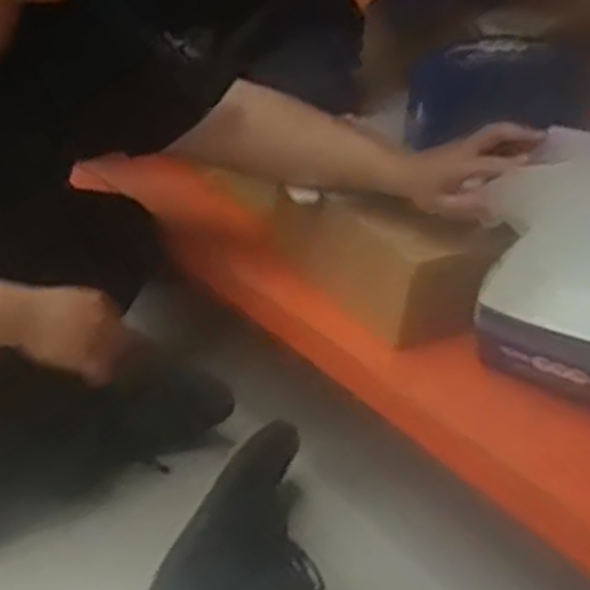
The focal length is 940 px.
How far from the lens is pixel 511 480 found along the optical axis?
2.905 ft

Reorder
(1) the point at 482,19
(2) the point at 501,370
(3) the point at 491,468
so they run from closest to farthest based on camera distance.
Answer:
(3) the point at 491,468, (2) the point at 501,370, (1) the point at 482,19

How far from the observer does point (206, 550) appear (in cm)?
91.5

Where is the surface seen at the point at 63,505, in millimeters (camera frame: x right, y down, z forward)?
(-253, 230, 991)

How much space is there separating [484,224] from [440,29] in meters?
0.53

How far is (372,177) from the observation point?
3.438ft

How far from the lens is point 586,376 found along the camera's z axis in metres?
0.94

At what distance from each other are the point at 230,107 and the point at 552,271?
393 mm

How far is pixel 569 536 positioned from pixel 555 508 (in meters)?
0.03

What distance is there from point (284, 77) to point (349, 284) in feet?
1.48

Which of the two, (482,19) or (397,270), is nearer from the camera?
(397,270)

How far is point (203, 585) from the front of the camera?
0.89 meters

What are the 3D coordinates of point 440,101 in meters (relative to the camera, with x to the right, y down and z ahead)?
(0.159, -0.216, 1.150)

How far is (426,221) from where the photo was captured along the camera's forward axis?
103.3cm

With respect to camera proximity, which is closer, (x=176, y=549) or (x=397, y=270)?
(x=176, y=549)

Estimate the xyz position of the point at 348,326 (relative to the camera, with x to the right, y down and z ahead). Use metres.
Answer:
(0.054, 0.036, 1.035)

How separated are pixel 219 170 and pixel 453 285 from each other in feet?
1.06

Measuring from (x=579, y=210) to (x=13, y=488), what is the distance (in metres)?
0.63

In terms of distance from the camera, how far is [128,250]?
3.888 ft

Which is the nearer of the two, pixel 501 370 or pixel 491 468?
pixel 491 468

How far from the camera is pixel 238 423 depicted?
1.18 meters

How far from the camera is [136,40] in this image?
44.63 inches

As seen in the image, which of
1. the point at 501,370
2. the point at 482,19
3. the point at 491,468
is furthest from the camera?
the point at 482,19
